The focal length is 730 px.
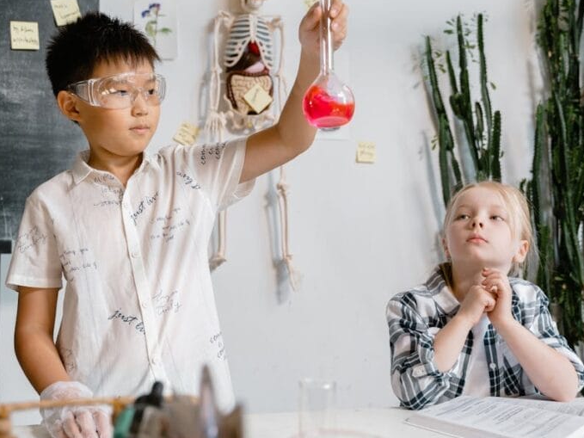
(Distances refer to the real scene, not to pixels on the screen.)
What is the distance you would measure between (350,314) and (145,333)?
1683 millimetres

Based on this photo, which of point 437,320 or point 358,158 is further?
point 358,158

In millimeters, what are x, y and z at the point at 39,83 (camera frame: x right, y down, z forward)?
(-884, -477, 2518)

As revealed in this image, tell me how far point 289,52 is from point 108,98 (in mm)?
1551

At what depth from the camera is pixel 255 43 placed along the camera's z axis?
9.05ft

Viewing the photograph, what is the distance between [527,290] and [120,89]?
0.99 metres

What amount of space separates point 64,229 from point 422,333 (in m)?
0.76

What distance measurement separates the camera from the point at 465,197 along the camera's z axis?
66.5 inches

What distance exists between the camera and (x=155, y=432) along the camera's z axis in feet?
1.87

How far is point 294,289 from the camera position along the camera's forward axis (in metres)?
2.91

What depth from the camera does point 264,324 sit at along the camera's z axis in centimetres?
290

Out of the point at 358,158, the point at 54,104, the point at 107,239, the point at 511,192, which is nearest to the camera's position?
the point at 107,239

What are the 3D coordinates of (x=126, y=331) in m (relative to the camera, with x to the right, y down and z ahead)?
(-0.32, 0.22, 1.41)

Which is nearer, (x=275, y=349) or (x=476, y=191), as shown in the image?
(x=476, y=191)

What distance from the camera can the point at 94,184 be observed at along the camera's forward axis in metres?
1.51

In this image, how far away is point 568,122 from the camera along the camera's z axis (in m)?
2.99

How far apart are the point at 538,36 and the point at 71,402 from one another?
2847mm

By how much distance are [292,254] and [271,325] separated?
0.30 meters

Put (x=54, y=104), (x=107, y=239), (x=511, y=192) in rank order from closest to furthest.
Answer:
(x=107, y=239)
(x=511, y=192)
(x=54, y=104)

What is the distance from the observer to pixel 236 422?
555 mm

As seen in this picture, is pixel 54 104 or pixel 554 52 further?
pixel 554 52

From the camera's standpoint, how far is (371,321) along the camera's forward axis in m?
3.02

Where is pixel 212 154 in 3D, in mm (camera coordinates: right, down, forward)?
(-175, -141, 1586)
